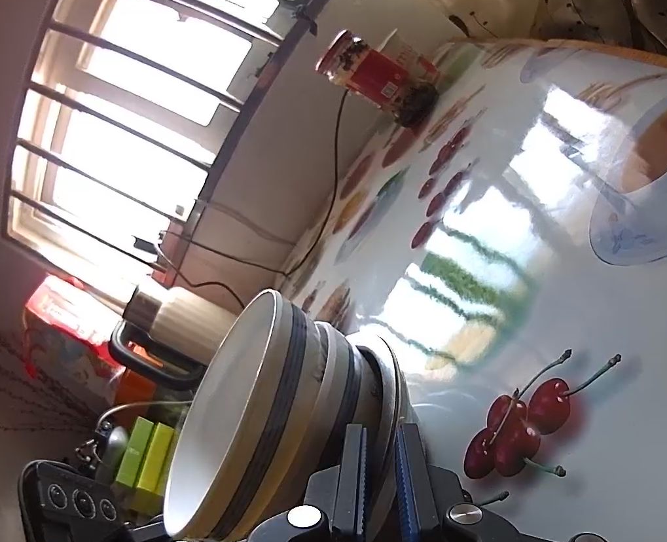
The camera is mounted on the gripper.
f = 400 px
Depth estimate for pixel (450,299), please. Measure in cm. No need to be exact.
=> 20
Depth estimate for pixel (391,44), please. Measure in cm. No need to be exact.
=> 46
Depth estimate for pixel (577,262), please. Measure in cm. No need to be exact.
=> 13
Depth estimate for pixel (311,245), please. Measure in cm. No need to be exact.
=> 64
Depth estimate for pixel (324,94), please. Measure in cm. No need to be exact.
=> 66
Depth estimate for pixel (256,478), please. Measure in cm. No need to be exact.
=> 11
